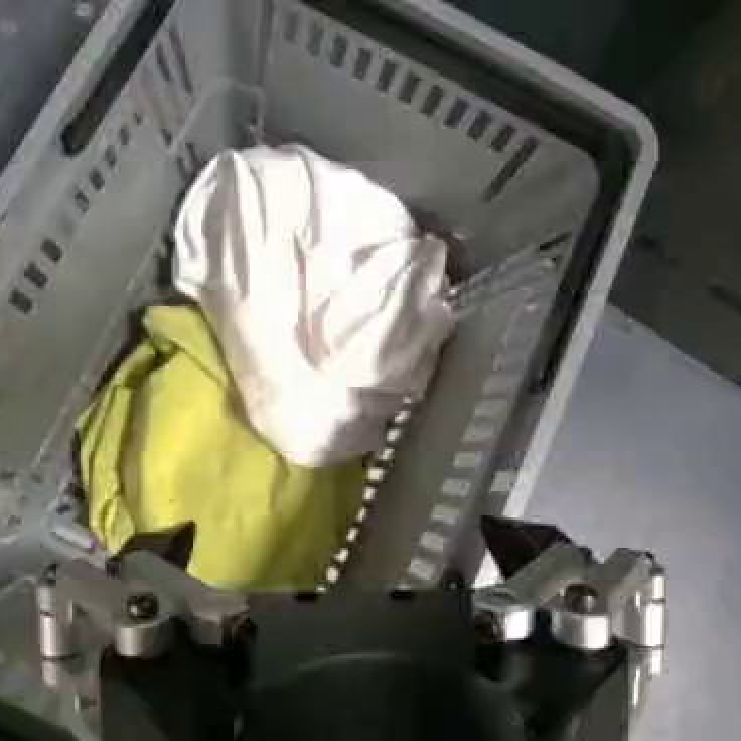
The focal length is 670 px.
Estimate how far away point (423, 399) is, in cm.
50.5
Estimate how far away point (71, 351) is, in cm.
46.0
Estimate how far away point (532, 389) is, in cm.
35.7
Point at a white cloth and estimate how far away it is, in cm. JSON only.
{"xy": [307, 260], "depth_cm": 46.7}
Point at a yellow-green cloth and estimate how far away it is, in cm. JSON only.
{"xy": [178, 462], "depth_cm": 47.0}
